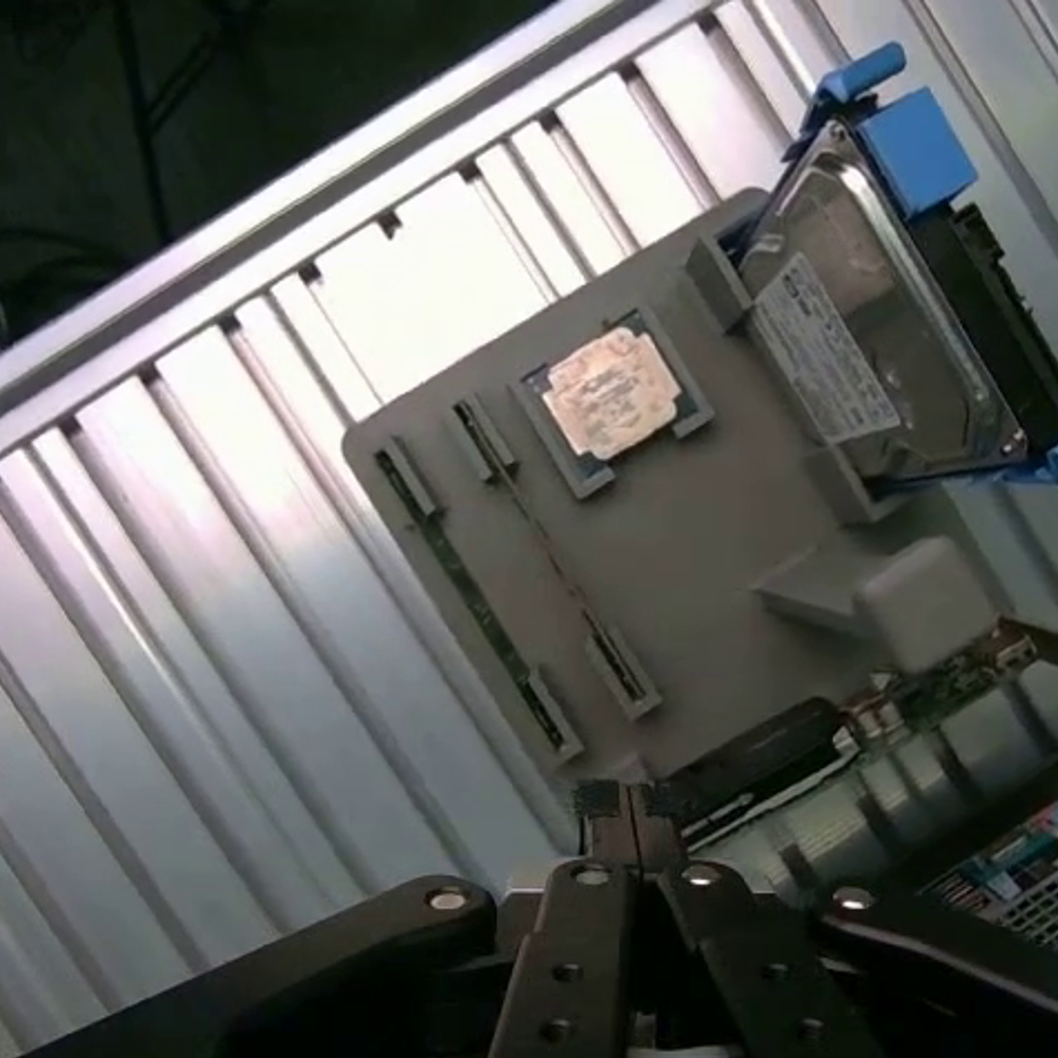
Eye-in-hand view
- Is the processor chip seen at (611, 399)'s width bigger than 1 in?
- Yes.
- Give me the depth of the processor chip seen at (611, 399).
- Approximately 0.348 m.
